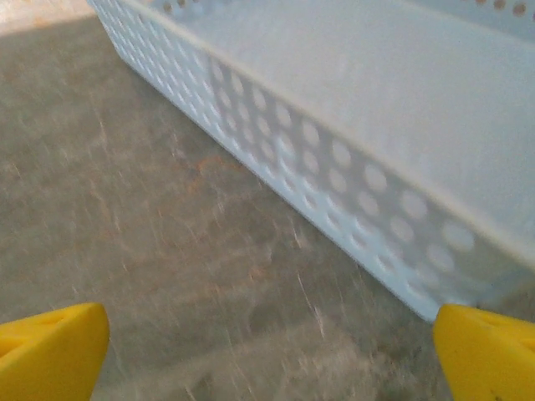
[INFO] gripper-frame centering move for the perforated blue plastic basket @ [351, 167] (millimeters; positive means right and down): 27, -33
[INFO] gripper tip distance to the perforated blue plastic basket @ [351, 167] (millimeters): 56
